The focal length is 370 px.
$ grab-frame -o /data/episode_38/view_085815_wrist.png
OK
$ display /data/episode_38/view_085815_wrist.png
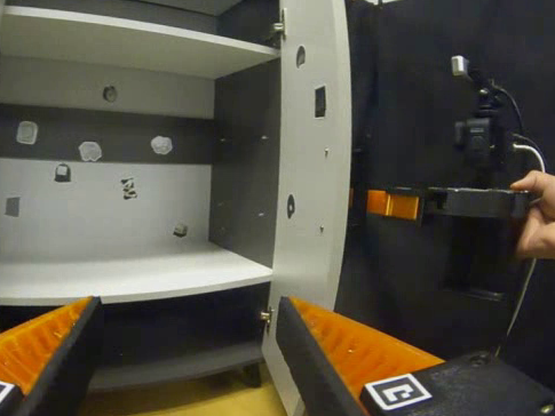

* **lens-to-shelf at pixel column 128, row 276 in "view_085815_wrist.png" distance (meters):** 0.559
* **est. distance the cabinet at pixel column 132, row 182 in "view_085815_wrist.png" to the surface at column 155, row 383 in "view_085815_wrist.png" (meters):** 0.450
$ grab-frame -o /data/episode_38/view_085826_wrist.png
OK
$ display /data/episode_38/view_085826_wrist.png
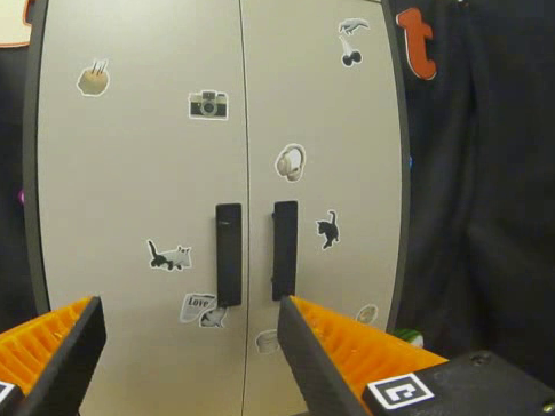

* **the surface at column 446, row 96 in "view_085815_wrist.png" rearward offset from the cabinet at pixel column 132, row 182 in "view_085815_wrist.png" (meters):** 0.478
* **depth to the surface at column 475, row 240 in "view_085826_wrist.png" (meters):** 1.008
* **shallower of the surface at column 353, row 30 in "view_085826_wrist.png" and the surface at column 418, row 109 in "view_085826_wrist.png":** surface at column 353, row 30 in "view_085826_wrist.png"
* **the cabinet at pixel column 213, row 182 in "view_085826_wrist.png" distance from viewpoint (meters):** 0.403
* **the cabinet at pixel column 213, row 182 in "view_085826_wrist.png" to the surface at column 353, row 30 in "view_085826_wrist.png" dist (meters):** 0.311
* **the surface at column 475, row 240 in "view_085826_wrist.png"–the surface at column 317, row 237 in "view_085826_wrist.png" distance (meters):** 0.791
